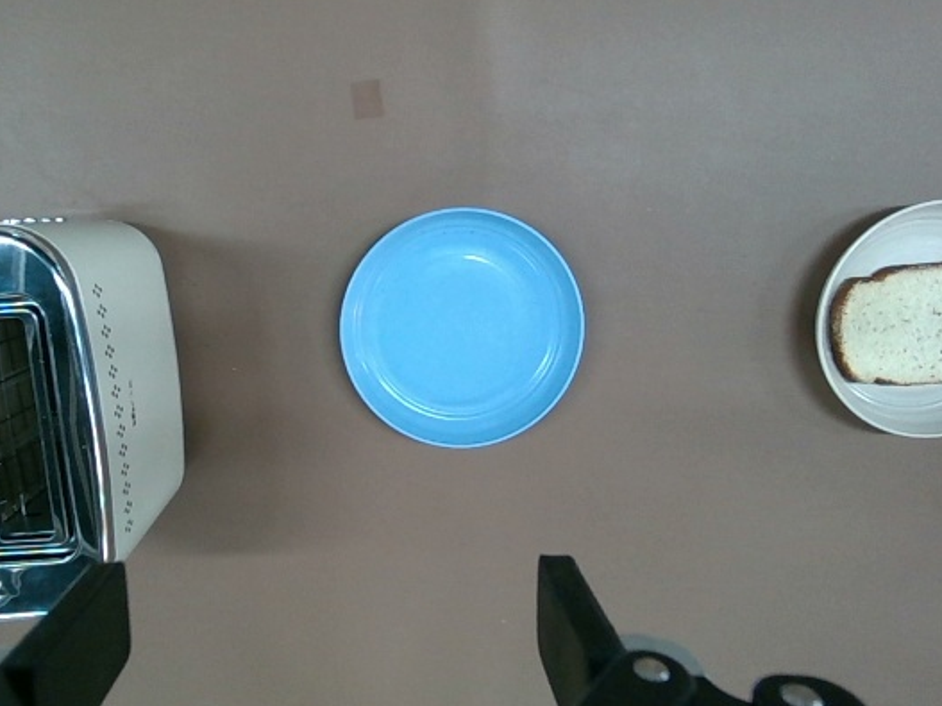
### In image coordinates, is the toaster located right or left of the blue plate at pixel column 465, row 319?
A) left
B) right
A) left

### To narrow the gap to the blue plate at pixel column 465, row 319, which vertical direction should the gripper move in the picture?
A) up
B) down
A) up

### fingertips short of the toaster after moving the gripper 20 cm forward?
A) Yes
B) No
A) Yes

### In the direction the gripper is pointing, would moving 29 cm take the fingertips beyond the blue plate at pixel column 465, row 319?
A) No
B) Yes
A) No

